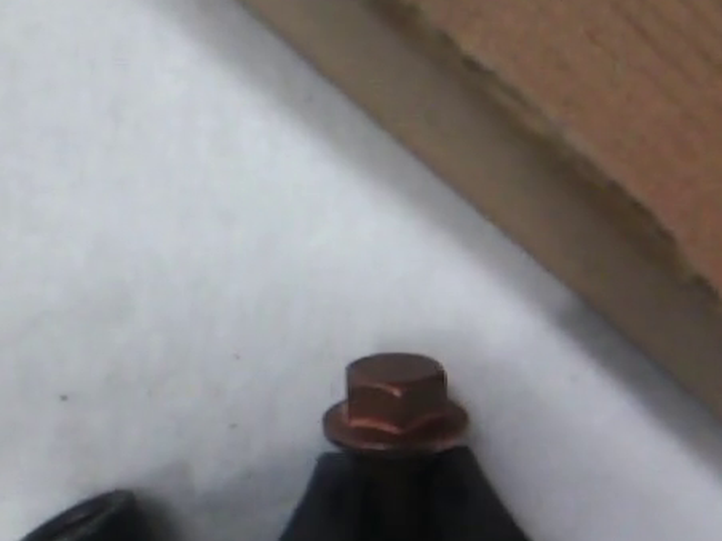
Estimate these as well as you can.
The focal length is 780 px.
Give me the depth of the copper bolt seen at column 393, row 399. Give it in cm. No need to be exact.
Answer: 10 cm
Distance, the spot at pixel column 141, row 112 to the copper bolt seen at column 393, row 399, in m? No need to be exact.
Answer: 0.06 m
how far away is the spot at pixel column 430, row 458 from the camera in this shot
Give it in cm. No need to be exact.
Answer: 10 cm
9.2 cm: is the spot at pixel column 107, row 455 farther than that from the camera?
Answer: Yes
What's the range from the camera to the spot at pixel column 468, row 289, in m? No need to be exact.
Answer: 0.12 m
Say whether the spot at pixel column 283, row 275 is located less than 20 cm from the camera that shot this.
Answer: Yes
